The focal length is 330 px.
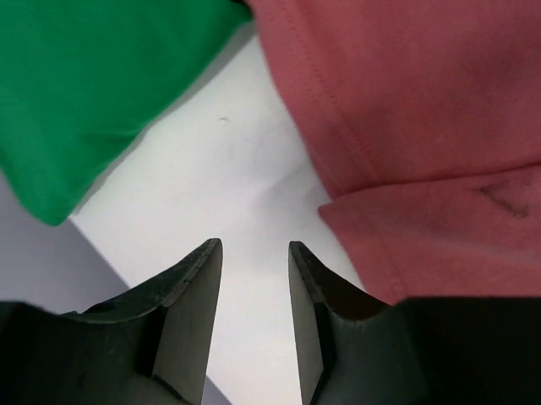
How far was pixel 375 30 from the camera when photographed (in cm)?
12.1

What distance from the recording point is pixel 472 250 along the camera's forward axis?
0.134 meters

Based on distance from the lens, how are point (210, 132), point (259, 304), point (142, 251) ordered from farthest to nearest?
1. point (142, 251)
2. point (259, 304)
3. point (210, 132)

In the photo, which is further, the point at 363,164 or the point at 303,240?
the point at 303,240

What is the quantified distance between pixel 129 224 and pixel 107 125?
0.321 feet

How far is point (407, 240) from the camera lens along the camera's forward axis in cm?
14.3

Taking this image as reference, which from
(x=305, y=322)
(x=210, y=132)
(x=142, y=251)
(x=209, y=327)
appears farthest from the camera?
(x=142, y=251)

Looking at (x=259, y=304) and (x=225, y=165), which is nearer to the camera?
(x=225, y=165)

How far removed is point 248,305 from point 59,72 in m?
0.180

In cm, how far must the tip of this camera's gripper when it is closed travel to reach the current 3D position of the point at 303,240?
4.4

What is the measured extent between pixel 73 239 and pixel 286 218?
9.13 inches

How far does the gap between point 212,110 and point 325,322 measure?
0.132 metres

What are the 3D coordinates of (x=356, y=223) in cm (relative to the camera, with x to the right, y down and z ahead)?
(4.0, 0.7, 14.7)

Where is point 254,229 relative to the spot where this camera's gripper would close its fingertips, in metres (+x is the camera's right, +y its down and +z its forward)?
(-0.002, -0.004, 0.047)

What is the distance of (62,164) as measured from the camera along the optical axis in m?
0.198

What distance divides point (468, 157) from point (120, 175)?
0.205 meters

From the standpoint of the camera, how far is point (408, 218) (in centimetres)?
13.7

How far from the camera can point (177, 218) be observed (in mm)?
223

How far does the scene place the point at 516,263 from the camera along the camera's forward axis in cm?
13.1

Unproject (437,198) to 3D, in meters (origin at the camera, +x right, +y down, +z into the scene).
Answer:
(0.067, -0.004, 0.129)

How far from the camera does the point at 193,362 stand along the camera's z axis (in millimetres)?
94

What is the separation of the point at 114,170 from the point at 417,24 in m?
0.197

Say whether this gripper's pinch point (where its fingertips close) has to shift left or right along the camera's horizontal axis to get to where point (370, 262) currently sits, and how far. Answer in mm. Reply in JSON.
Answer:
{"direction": "right", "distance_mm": 54}

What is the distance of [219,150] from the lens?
0.588ft

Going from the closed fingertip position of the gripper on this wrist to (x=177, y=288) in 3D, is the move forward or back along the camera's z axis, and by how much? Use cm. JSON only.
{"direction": "back", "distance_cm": 6.2}

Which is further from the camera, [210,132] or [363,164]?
[210,132]

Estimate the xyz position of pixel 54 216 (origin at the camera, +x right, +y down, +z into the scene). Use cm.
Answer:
(-16.0, 0.6, 24.6)
